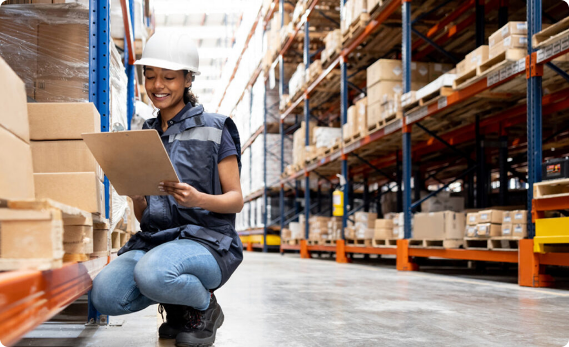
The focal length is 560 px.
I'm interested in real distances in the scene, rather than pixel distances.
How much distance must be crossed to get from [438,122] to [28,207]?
7655mm

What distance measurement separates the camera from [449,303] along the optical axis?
13.5 ft

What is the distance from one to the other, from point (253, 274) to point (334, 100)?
26.3 feet

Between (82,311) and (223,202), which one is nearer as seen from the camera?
(223,202)

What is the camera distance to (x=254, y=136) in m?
17.1

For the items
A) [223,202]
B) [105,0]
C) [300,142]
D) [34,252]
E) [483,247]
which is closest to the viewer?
[34,252]

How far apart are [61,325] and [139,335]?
1.82 feet

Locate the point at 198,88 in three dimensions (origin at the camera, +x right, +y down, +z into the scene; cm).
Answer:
(-510, -505, 3334)

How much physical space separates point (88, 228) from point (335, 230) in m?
9.49

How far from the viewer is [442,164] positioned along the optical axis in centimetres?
1232

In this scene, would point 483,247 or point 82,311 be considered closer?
point 82,311

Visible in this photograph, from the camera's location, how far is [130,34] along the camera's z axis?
5.12m

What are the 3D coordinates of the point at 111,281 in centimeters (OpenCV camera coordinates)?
(-70, 44, 226)

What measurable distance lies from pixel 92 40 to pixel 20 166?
4.76 ft

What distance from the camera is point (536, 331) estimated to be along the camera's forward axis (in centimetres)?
298

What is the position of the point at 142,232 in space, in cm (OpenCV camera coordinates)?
(-63, 26, 250)

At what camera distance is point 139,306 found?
2385 mm

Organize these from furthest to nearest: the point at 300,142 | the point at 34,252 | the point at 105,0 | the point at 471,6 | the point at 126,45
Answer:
the point at 300,142, the point at 471,6, the point at 126,45, the point at 105,0, the point at 34,252

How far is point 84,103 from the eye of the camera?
2.29 meters

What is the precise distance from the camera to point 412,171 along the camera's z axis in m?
12.2

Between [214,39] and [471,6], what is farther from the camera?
[214,39]

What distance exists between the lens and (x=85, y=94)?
2904 millimetres

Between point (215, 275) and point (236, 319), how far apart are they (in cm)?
118
